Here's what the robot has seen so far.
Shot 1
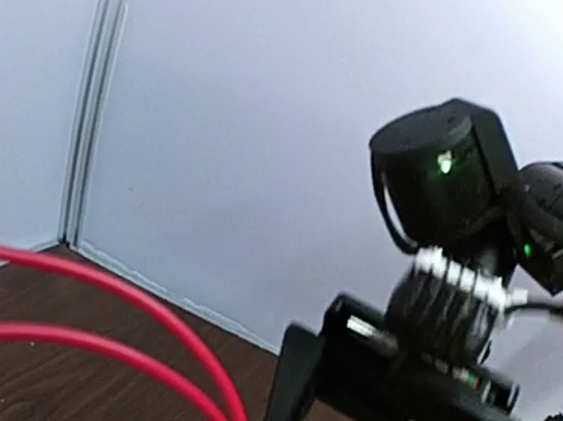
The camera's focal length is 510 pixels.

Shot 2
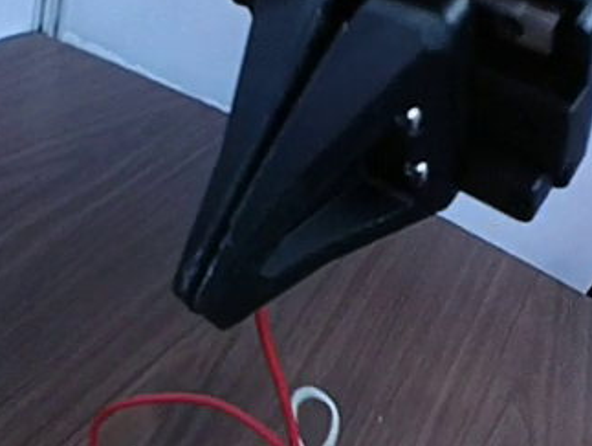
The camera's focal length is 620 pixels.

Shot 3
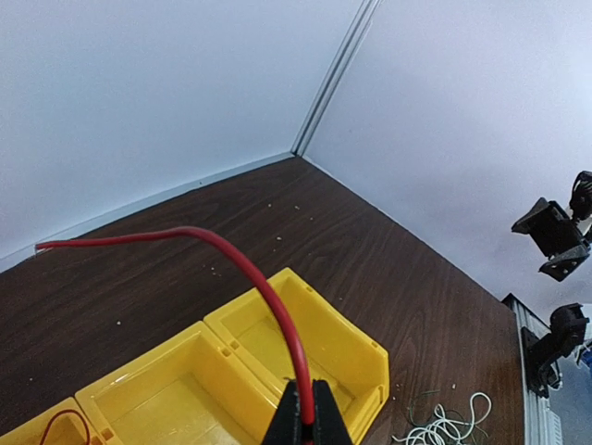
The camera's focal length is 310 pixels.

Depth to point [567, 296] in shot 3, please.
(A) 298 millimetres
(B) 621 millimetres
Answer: B
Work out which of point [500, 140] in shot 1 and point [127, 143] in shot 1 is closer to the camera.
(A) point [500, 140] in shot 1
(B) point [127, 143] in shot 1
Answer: A
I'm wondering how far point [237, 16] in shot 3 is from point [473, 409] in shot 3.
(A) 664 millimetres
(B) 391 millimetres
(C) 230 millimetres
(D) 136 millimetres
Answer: A
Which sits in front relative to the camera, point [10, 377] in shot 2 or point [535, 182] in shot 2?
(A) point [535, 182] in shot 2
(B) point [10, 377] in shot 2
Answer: A
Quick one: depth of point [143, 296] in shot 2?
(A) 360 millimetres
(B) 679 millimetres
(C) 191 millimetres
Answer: A
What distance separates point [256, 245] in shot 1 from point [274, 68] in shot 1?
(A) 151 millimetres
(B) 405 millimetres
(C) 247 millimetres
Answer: C
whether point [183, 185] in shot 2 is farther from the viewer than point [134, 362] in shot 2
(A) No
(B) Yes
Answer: B
